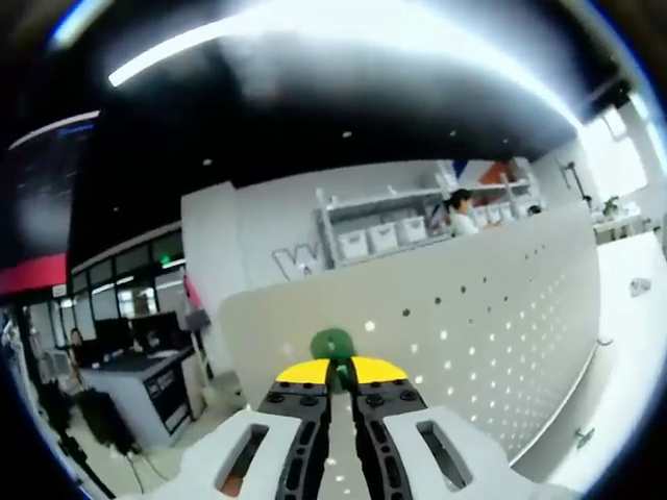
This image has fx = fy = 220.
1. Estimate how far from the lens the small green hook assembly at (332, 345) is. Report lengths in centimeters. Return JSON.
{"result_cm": 12.0}
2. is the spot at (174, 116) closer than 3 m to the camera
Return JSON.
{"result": true}
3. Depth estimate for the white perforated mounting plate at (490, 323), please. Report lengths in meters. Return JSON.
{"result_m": 0.145}
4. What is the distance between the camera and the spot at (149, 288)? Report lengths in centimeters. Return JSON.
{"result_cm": 257.0}
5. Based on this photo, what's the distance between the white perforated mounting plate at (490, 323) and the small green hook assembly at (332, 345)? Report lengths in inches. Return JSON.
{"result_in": 5.2}
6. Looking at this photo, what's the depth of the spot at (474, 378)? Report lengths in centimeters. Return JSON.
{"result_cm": 13.7}
